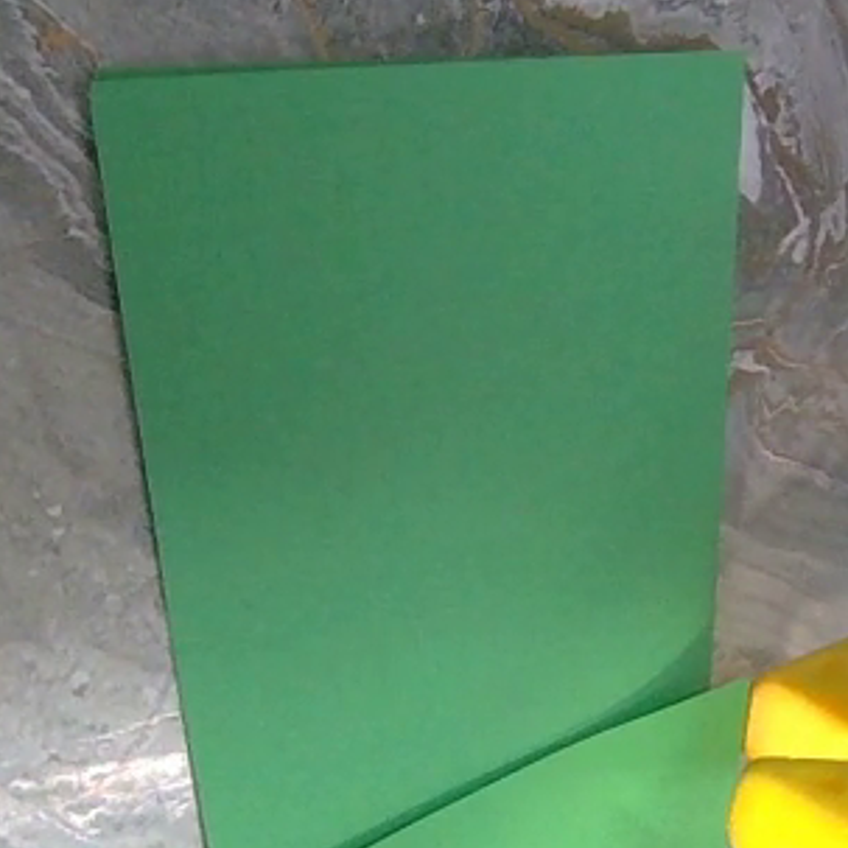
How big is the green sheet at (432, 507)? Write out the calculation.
Real size: about 10.1 cm
Opposite edges: (416, 65), (444, 807)
Size in the image = sqrt((444 - 416)^2 + (807 - 65)^2) = 743 px
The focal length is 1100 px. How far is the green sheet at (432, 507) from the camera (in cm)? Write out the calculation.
Distance = focal length * real size / size in the image = 1100 * 10.1 / 743 = 15.0 cm
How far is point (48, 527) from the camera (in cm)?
11.5
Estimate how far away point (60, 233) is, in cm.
10.8
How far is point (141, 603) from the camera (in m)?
0.12
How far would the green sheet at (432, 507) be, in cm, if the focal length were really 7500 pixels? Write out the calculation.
Distance = focal length * real size / size in the image = 7500 * 10.1 / 743 = 102.0 cm
